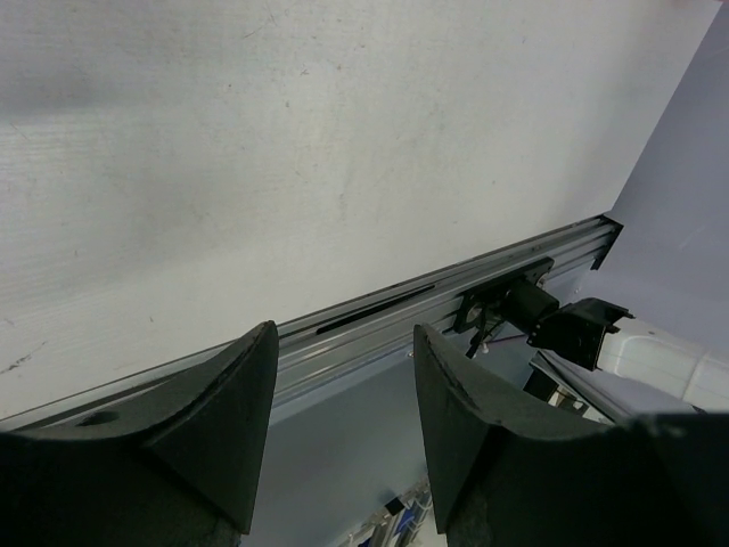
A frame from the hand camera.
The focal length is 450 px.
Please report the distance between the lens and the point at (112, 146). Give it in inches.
8.4 inches from the camera.
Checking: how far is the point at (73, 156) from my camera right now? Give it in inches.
Roughly 8.1 inches.
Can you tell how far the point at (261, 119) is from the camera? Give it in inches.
It's about 10.0 inches away.
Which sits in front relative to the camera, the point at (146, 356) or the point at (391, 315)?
The point at (146, 356) sits closer.
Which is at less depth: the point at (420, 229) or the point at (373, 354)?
The point at (420, 229) is closest.
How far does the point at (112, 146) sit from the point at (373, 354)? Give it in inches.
approx 13.4 inches
